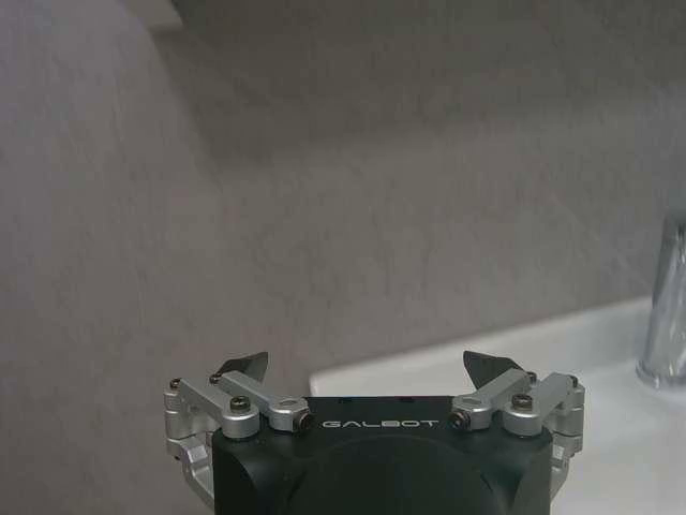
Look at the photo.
> How far from the camera would you say the spot at (112,26) is? Tell me briefly.
Roughly 357 millimetres.
> How far from the camera would you say the spot at (643,356) is? Tell me briefly.
Roughly 479 millimetres.
> How far from the camera would you say the spot at (238,189) is? Tell me briefly.
Roughly 408 millimetres.
> How far from the camera would you say the spot at (356,200) is? Tell me briefly.
Roughly 430 millimetres.
> How far from the camera would you say the spot at (104,227) is? Tell me briefly.
Roughly 397 millimetres.
> How far from the camera would you say the spot at (281,377) is? Tell me briefly.
Roughly 468 millimetres.
> For this image, determine the depth of the spot at (348,303). Tell me briefly.
Depth: 458 millimetres.
